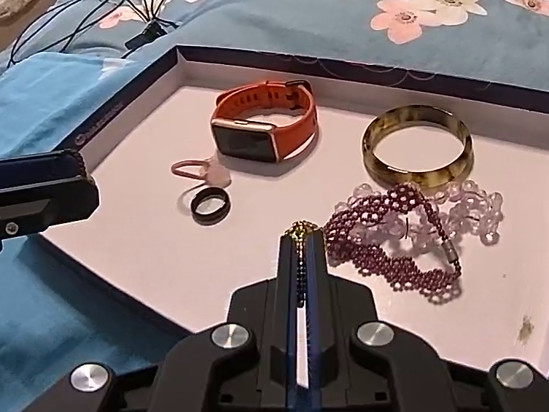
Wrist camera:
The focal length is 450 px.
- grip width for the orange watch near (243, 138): 0.063m
